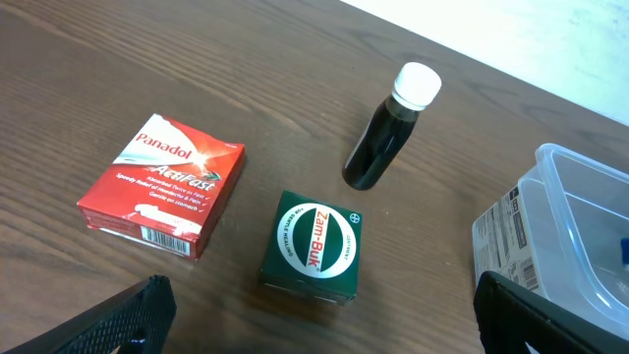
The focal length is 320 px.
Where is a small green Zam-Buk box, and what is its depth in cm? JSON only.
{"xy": [313, 251], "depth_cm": 21.1}
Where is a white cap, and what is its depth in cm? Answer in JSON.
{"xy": [418, 82], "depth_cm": 21.8}
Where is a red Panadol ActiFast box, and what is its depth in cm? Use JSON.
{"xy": [153, 202], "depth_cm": 19.4}
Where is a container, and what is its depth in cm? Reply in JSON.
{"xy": [548, 232], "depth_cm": 21.3}
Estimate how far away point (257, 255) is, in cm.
22.3
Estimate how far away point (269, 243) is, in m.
0.206
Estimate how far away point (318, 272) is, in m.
0.203
